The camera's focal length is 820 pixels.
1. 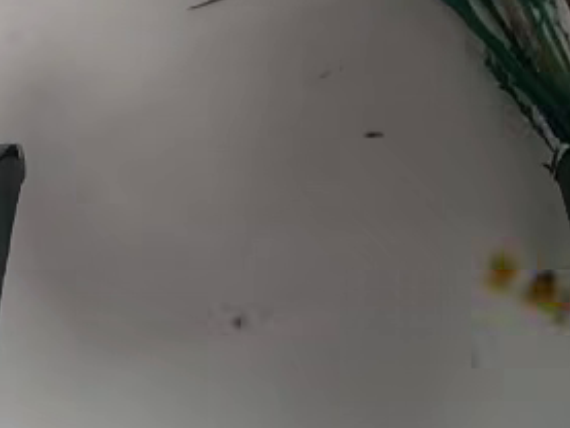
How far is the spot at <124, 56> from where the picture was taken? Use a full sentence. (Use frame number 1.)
The spot at <124, 56> appears at a camera distance of 4.8 inches.

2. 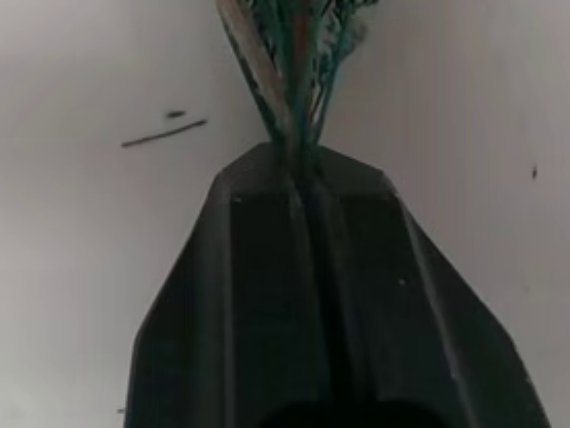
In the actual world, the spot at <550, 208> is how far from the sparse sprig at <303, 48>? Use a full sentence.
The spot at <550, 208> and the sparse sprig at <303, 48> are 1.9 inches apart.

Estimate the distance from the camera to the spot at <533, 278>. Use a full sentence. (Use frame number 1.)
From the lens, the spot at <533, 278> is about 5.0 inches away.

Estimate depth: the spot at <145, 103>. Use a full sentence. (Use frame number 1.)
The z-distance from the camera to the spot at <145, 103> is 4.8 inches.

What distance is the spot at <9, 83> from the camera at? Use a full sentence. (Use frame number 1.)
In camera coordinates, the spot at <9, 83> has a depth of 4.7 inches.

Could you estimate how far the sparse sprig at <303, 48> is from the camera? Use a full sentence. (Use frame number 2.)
From where the picture was taken, the sparse sprig at <303, 48> is about 3.8 inches away.

